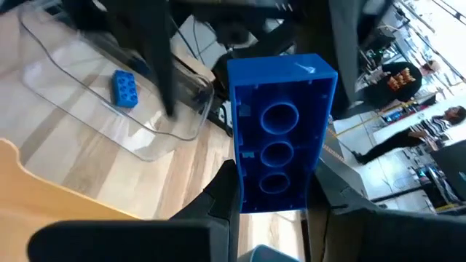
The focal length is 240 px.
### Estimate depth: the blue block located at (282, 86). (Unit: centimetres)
approx. 7.3 cm

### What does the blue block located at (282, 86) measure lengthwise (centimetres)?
approx. 5.5 cm

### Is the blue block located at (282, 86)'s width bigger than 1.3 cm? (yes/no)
yes

